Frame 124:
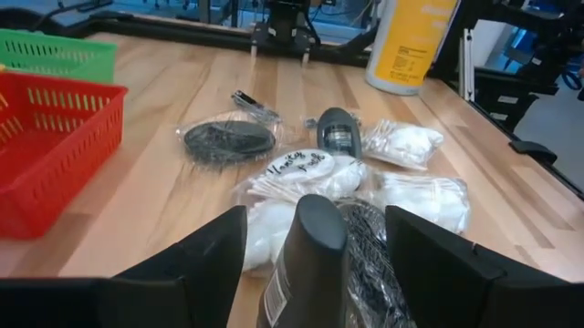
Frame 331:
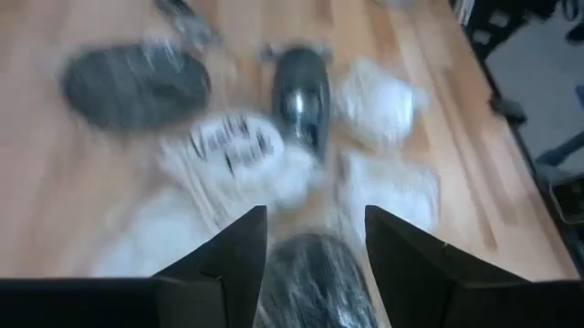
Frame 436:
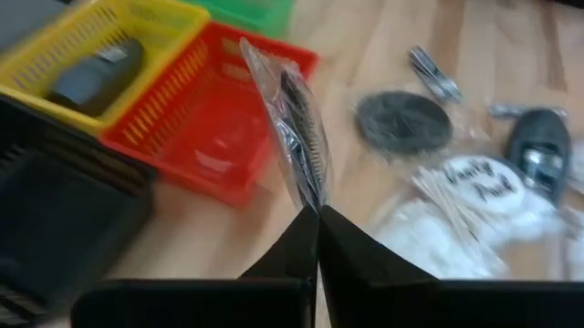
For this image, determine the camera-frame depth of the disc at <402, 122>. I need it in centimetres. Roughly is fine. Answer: 29
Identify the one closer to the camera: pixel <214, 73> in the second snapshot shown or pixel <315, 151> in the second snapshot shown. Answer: pixel <315, 151> in the second snapshot shown
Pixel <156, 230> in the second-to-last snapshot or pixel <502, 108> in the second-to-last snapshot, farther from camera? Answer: pixel <502, 108> in the second-to-last snapshot
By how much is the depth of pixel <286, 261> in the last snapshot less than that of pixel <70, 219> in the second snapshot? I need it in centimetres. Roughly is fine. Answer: 10
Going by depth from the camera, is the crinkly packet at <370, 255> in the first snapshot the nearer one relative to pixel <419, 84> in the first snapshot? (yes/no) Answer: Yes.
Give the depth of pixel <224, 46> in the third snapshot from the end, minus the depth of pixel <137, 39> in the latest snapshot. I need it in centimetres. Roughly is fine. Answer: 29
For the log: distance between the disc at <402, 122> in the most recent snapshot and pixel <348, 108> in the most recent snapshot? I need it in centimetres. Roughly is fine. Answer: 6
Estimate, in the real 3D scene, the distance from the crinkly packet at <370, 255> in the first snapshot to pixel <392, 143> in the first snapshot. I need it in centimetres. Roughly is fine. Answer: 18
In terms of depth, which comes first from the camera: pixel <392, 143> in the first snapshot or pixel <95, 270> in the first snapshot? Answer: pixel <95, 270> in the first snapshot
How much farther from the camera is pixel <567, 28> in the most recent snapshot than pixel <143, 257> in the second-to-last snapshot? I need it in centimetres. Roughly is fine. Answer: 27
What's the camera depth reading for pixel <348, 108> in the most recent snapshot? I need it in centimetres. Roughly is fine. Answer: 31
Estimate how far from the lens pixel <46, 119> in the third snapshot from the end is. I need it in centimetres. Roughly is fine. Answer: 28
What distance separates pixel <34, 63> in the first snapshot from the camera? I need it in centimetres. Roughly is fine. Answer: 38
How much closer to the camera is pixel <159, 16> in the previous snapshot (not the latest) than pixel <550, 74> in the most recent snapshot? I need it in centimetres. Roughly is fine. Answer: 11
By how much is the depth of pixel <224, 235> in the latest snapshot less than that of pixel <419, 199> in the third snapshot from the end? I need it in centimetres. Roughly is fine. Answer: 4
